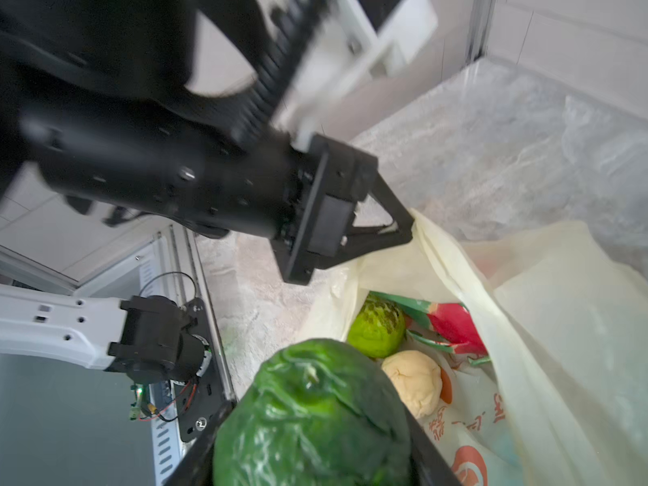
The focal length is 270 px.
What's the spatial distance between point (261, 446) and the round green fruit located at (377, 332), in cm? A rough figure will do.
Somewhere around 27 cm.
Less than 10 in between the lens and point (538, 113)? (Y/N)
N
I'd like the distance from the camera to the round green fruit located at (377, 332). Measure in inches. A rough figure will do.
It's 12 in away.
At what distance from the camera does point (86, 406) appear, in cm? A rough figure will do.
It's roughly 44 cm from the lens.
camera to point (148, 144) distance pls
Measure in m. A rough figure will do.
0.11 m, roughly.
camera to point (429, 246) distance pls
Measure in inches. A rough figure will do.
Looks like 7 in.
